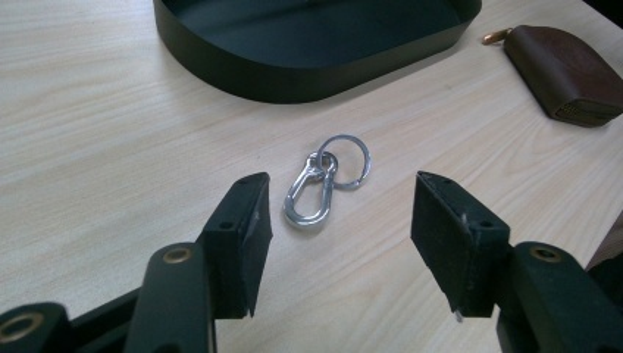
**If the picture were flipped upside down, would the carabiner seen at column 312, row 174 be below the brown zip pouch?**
no

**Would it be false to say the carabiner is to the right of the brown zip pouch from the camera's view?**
yes

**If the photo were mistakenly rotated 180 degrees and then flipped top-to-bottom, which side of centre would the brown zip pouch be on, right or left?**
left

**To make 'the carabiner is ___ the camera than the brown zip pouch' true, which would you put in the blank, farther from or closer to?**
closer to

